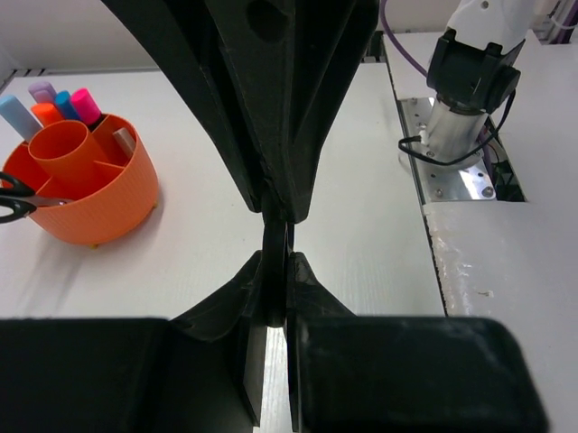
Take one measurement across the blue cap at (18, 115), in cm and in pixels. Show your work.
Real span ≈ 2.3 cm
Edge pixels: (10, 124), (26, 109)
Span in the image = √((26 − 10)² + (124 − 109)²) = 22 px
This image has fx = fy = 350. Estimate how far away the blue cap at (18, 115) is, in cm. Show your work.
Depth = focal length × real span ÷ span in the image = 350 × 2.3 ÷ 22 = 36.6 cm
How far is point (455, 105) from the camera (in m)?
0.405
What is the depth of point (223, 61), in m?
0.088
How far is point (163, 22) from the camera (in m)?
0.076
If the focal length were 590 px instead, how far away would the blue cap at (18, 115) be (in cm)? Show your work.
Depth = focal length × real span ÷ span in the image = 590 × 2.3 ÷ 22 = 61.7 cm
